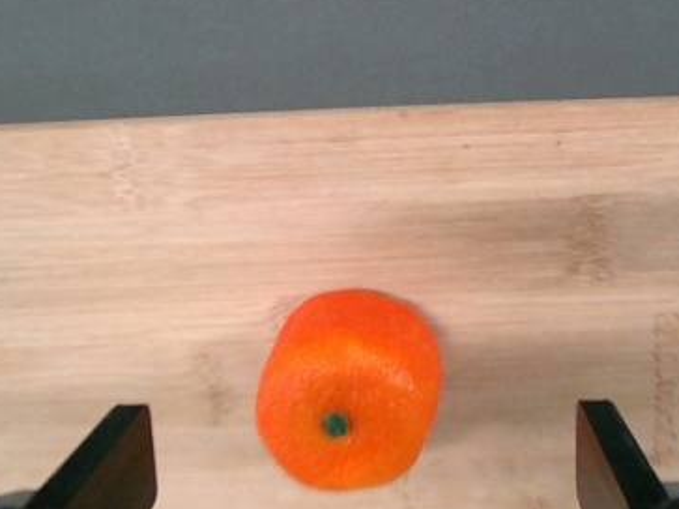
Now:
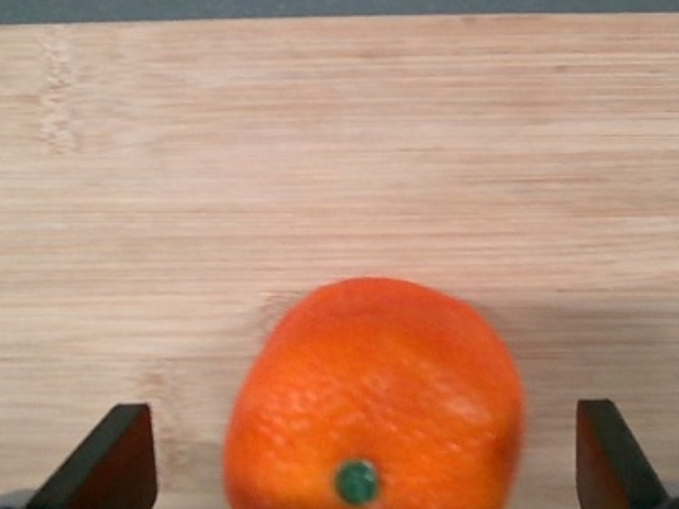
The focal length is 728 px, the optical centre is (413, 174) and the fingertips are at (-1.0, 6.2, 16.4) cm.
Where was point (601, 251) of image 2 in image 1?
[497, 265]
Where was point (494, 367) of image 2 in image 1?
[420, 353]
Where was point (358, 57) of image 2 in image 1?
[327, 141]
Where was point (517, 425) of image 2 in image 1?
[437, 385]
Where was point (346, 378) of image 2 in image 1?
[327, 367]
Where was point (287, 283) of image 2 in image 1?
[287, 291]
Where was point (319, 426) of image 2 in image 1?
[311, 395]
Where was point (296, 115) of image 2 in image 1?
[288, 181]
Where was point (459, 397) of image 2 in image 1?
[397, 374]
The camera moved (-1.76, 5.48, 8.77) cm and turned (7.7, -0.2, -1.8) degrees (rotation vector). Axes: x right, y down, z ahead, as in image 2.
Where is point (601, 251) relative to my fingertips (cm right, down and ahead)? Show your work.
Same point in image 1: (497, 265)
Lens distortion: small
With the camera's turn undone = (497, 265) rotated by (-7.7, 0.2, 1.8) degrees = (497, 369)
Parallax in y = 369 − 251 = 118 px
Pixels from centre = 369 − 174 = 195 px
Depth = (focal length × move down − pixels from centre × move ahead) ÷ parallax = (728 × 5.48 − 195 × 8.77) ÷ 118 = (3989.44 − 1710.15) ÷ 118 = 2279.29 ÷ 118 = 19.3 cm
Right of the camera = (x − centre x) × depth ÷ focal length = (601 − 413) × 19.3 ÷ 728 = 5.0 cm
Down from the camera = (y − centre y) × depth ÷ focal length = (251 − 174) × 19.3 ÷ 728 = 2.0 cm
Offset = (right, down, depth) − fingertips = (5.0, 2.0, 19.3) − (-1.0, 6.2, 16.4) = (6.0, -4.2, 2.9) cm
Between the fingers? no
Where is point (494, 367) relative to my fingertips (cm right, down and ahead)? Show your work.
Same point in image 1: (420, 353)
Lens distortion: small
With the camera's turn undone = (420, 353) rotated by (-7.7, 0.2, 1.8) degrees = (415, 461)
Parallax in y = 461 − 367 = 94 px
Pixels from centre = 461 − 174 = 287 px
Depth = (focal length × move down − pixels from centre × move ahead) ÷ parallax = (728 × 5.48 − 287 × 8.77) ÷ 94 = (3989.44 − 2516.99) ÷ 94 = 1472.45 ÷ 94 = 15.7 cm
Right of the camera = (x − centre x) × depth ÷ focal length = (494 − 413) × 15.7 ÷ 728 = 1.7 cm
Down from the camera = (y − centre y) × depth ÷ focal length = (367 − 174) × 15.7 ÷ 728 = 4.2 cm
Offset = (right, down, depth) − fingertips = (1.7, 4.2, 15.7) − (-1.0, 6.2, 16.4) = (2.7, -2.0, -0.7) cm
Between the fingers? no
